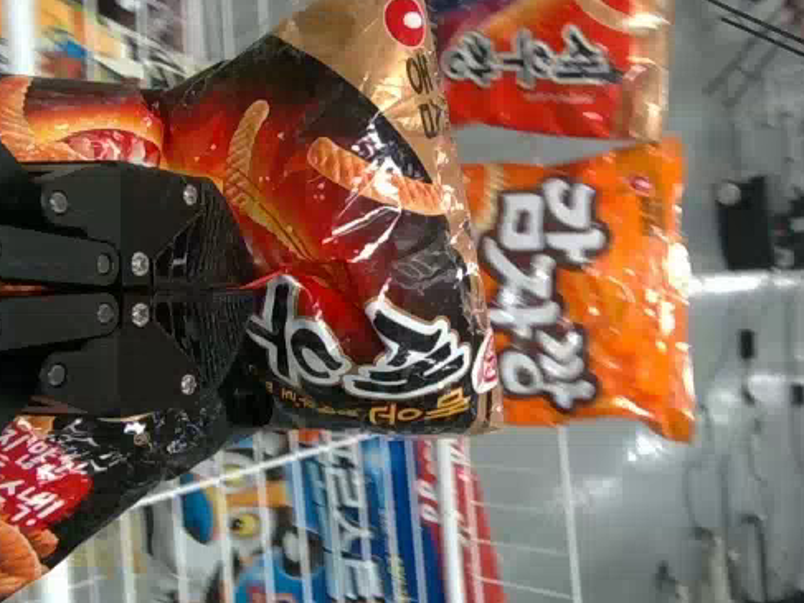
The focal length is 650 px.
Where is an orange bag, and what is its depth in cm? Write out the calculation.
Position in the image: (583, 255)
Endpoints: (573, 164), (608, 415)
Apparent size = √((608 − 573)² + (415 − 164)²) = 253 px
Actual size ≈ 13.7 cm
Depth = focal length × actual size / apparent size = 650 × 13.7 / 253 = 35.2 cm
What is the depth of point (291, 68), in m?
0.197
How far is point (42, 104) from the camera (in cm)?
18.7
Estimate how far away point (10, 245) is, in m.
0.099
